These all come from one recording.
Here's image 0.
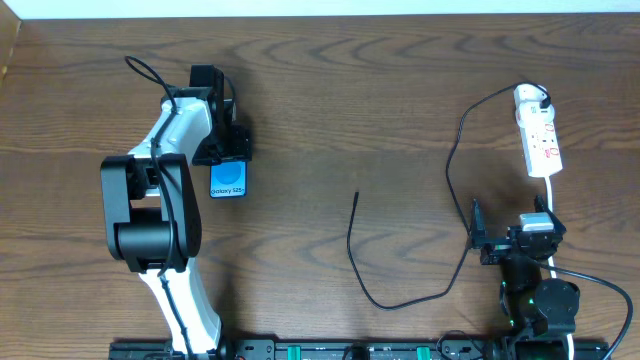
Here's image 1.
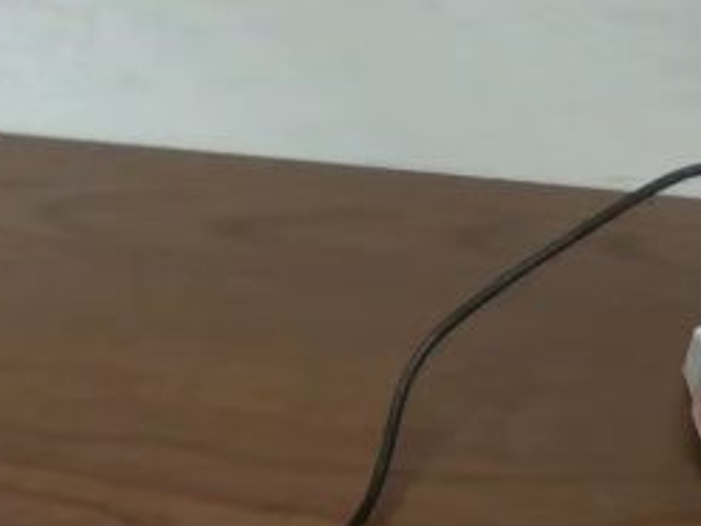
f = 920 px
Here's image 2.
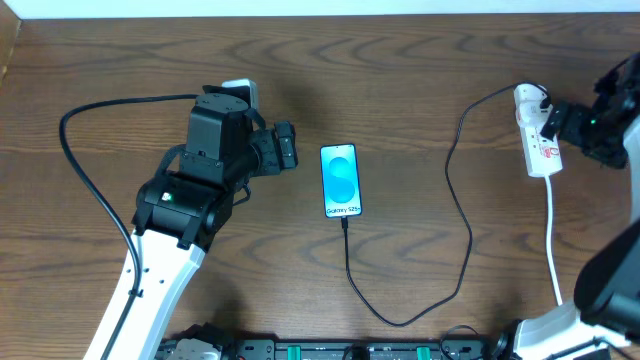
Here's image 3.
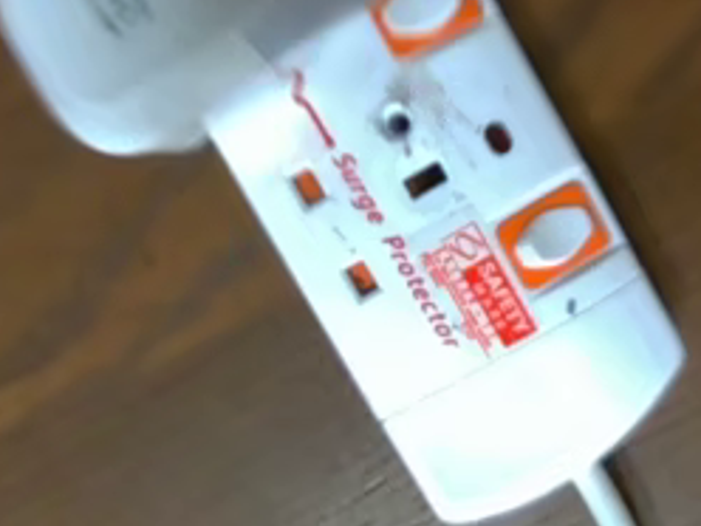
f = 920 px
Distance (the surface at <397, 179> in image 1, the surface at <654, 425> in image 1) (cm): 27.3
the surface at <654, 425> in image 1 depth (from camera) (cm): 38.3
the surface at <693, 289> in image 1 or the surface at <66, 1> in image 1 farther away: surface at <66, 1> in image 1
